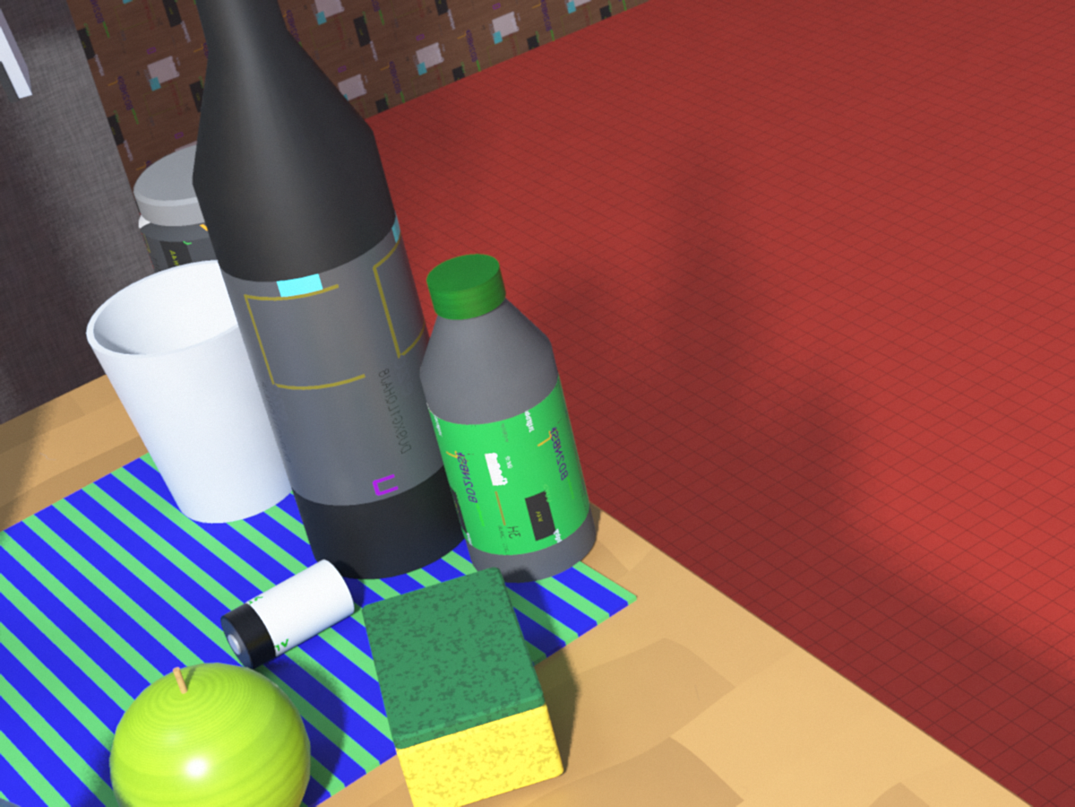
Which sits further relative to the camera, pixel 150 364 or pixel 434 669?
pixel 150 364

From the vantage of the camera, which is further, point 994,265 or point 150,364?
point 994,265

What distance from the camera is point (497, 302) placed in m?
0.856

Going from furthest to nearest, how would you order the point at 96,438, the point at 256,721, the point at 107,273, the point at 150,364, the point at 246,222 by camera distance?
1. the point at 107,273
2. the point at 96,438
3. the point at 150,364
4. the point at 246,222
5. the point at 256,721

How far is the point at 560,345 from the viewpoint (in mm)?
2916

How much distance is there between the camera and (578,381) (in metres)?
2.825

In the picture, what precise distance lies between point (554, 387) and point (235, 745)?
0.207 metres

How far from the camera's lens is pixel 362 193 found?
85.1 centimetres

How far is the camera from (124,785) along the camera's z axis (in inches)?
30.28

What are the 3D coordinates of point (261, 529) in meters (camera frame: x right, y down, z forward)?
(-0.127, 0.058, 0.983)

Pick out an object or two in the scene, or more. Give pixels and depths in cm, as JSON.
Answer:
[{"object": "cup", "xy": [192, 392], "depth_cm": 94.6}, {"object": "bottle", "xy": [503, 427], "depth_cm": 86.4}]

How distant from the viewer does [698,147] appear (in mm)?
3350

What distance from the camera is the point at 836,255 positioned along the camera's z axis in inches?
116.84

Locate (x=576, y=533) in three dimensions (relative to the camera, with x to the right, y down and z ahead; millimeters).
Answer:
(16, 55, 904)

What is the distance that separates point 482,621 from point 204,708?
114mm

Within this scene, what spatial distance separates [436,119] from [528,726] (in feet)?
9.662

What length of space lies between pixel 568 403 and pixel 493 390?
1928 millimetres

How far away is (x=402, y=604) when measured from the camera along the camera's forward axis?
0.840 m
